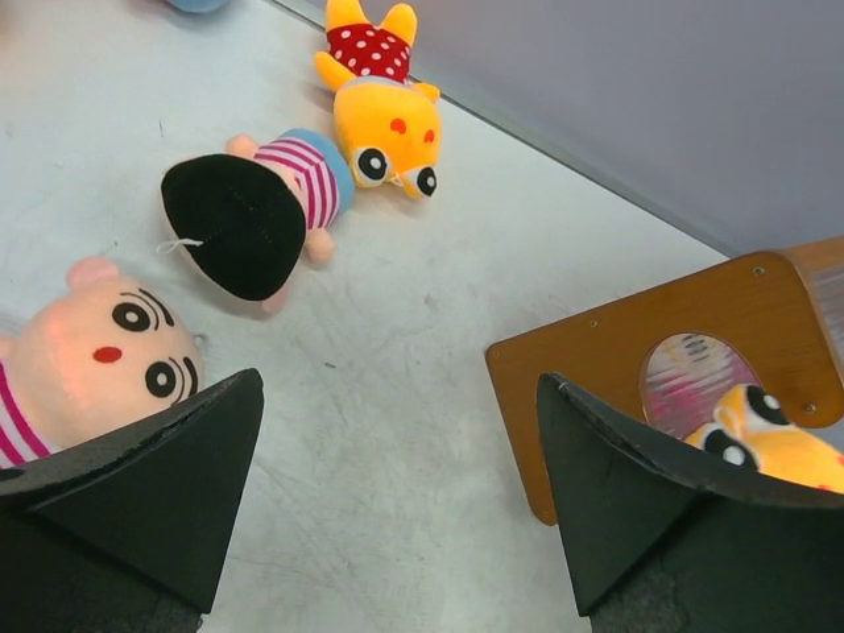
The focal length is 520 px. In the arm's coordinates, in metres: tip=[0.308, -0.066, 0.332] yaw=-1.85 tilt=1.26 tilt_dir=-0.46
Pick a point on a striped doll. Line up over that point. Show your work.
Striped doll: pixel (303, 157)
Going straight down, the gripper lands at: (225, 452)
Error right in the image ≈ 0.020 m
Error up in the image ≈ 0.232 m
Image right, in the arm's axes = (cos(yaw), sin(yaw)) = (cos(-1.85), sin(-1.85)) = (-0.276, -0.961)
Image up, in the arm's axes = (-sin(yaw), cos(yaw)) = (0.961, -0.276)
Move = error right * image right + error up * image up = 0.020 * (-0.276, -0.961) + 0.232 * (0.961, -0.276) = (0.217, -0.083) m
Target = tip + move = (0.308, -0.066) + (0.217, -0.083) = (0.525, -0.149) m
Length of the move = sqrt(0.217^2 + (-0.083)^2) = 0.232 m
Lined up before moving (within 0.02 m)? 0.232 >= 0.02, so no
